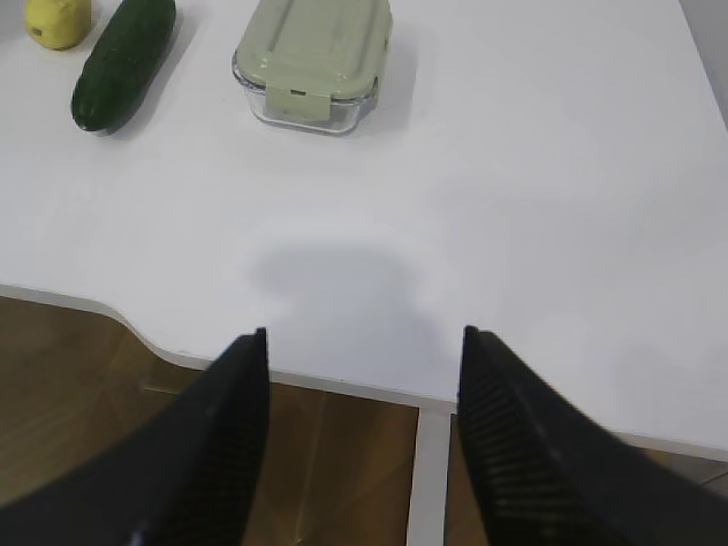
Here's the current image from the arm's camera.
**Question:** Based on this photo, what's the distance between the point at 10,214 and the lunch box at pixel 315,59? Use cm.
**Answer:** ~22.7 cm

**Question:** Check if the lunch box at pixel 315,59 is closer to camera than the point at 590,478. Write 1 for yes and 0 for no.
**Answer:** 0

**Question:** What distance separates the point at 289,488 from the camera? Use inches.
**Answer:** ~42.4 in

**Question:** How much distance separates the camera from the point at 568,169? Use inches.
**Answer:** ~17.3 in

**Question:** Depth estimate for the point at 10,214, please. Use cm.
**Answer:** ~37.1 cm

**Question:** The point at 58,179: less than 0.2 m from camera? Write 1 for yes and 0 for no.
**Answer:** 0

